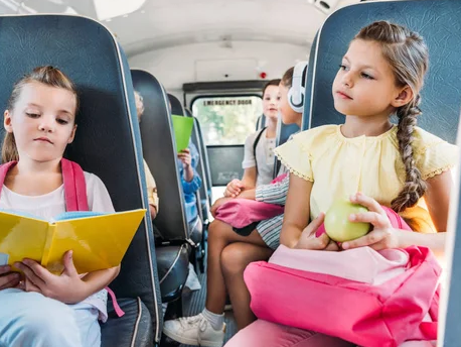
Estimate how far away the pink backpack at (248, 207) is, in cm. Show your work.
Opposite edges: (214, 218), (288, 186)
Actual span ≈ 30.9 cm
Span in the image = sqrt((288 - 214)^2 + (218 - 186)^2) = 81 px
Focal length ≈ 390 px
Depth = focal length * actual span / span in the image = 390 * 30.9 / 81 = 148.8 cm
